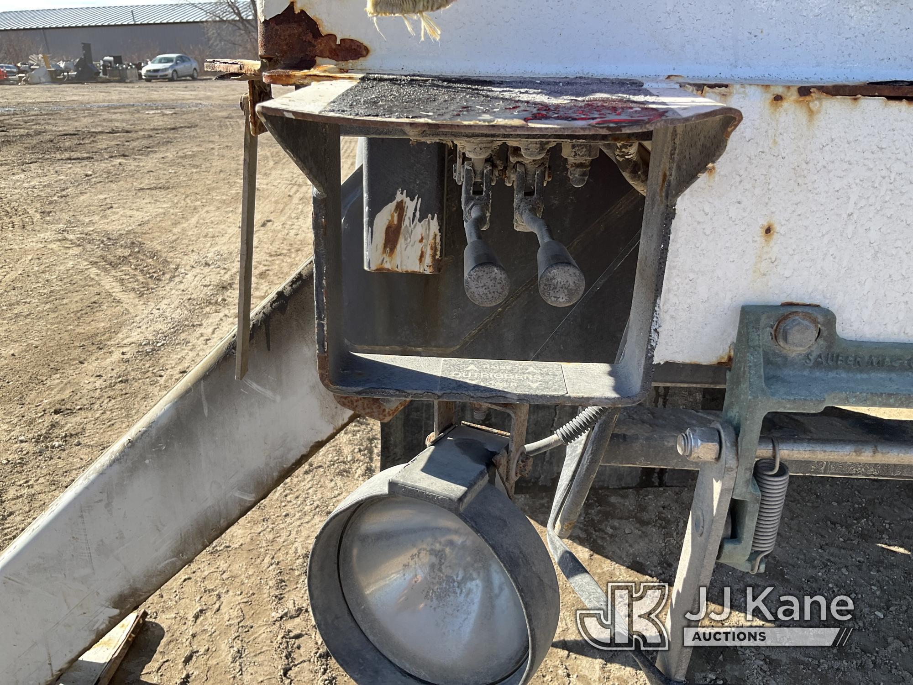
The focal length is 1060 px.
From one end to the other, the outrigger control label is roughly 8.1 cm.
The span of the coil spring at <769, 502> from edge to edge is 1.6 cm.
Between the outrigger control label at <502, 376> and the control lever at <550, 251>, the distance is 8.9 cm.
